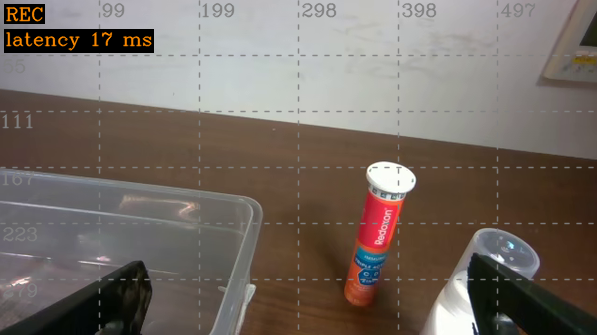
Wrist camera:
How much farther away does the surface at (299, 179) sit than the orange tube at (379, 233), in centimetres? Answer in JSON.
{"estimate_cm": 22.1}
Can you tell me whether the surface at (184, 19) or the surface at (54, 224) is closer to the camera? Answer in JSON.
{"estimate": "surface at (54, 224)"}
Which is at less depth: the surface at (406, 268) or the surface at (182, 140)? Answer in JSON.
{"estimate": "surface at (406, 268)"}
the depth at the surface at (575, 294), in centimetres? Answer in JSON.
{"estimate_cm": 30.7}
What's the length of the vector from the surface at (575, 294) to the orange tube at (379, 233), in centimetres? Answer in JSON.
{"estimate_cm": 24.4}
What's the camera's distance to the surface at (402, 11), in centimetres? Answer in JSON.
{"estimate_cm": 50.1}
